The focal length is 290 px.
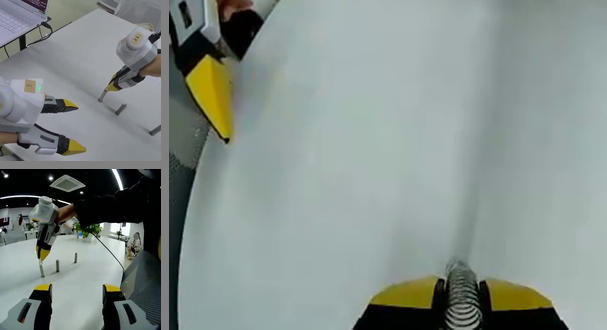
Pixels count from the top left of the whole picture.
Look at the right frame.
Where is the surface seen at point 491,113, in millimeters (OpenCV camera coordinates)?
(87, -44, 226)

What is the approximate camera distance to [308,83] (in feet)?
0.868

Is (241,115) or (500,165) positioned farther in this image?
(241,115)

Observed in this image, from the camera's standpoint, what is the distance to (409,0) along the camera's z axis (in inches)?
11.07

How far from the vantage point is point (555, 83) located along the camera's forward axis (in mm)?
226

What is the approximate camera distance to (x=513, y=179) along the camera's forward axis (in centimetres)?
20.7

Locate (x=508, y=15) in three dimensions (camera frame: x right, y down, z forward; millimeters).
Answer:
(122, -163, 258)

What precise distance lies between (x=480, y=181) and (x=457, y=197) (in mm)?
22

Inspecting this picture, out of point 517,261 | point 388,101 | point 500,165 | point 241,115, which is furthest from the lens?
point 241,115

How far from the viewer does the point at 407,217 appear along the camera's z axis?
0.698ft

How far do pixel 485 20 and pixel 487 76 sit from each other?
74mm

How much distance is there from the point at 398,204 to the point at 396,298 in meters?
0.127

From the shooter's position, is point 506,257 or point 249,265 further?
point 249,265

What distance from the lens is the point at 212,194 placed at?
24.8cm

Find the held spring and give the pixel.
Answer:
(462, 309)

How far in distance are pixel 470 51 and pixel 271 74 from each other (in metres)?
0.206

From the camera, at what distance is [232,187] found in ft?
0.806

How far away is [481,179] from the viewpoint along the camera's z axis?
0.212 metres
